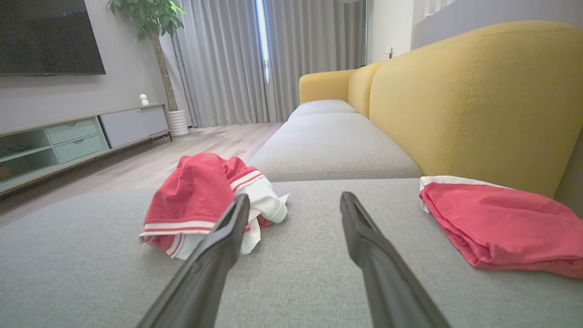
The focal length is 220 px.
the camera and point (x=469, y=163) more than 0.3 m apart? Reply YES or NO. YES.
the camera and point (x=138, y=135) more than 2 m apart? Reply YES or NO. YES.
the camera and point (x=166, y=133) more than 2 m apart? Reply YES or NO. YES.
the camera and point (x=345, y=45) more than 2 m apart? Reply YES or NO. YES.
the camera and point (x=212, y=139) more than 7 m apart? Reply YES or NO. NO.
the camera and point (x=277, y=123) more than 7 m apart? Reply YES or NO. NO.
